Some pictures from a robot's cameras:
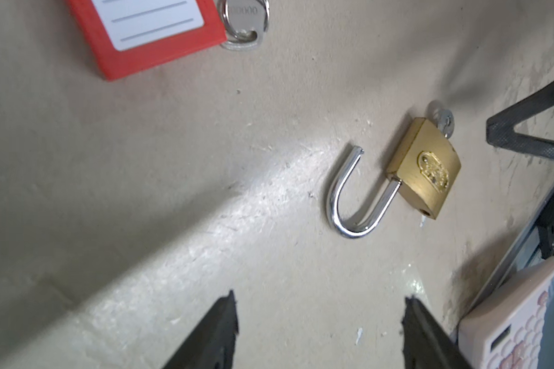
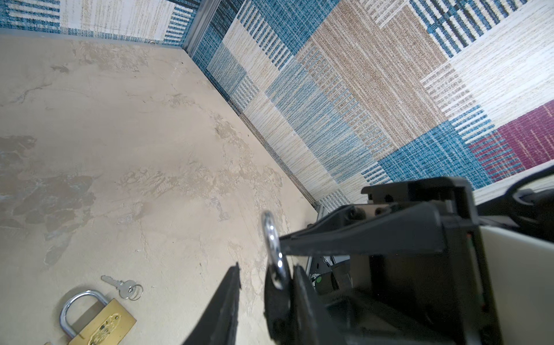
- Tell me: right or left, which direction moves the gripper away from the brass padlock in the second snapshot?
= right
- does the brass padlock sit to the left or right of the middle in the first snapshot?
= right
